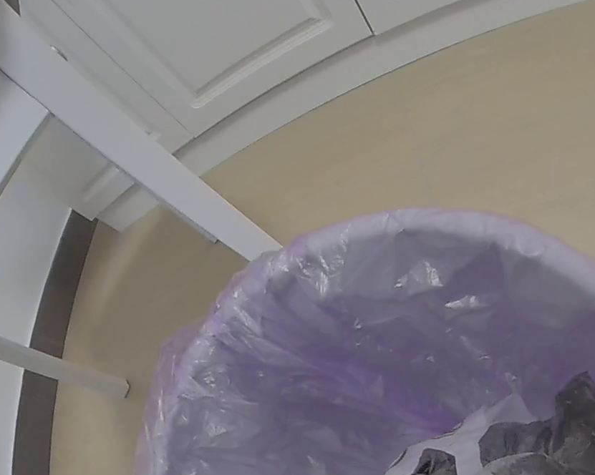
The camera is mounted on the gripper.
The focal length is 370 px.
depth of the spot at column 291, row 76 Answer: About 68.9 cm.
Camera-to-spot at column 335, row 129 range? Answer: About 66.9 cm.
How far away does the spot at column 523, row 189 sit from the point where this was shot? Answer: About 37.8 cm.
The spot at column 341, row 254 is how far from the camera? Answer: About 16.1 cm.
Who's closer to the camera, the spot at column 414, row 42 or the spot at column 88, row 237? Answer: The spot at column 414, row 42.
Find the depth of the spot at column 401, row 294. Answer: About 15.9 cm.
how far the spot at column 341, row 254 from the spot at column 401, row 294 Answer: About 3.2 cm.
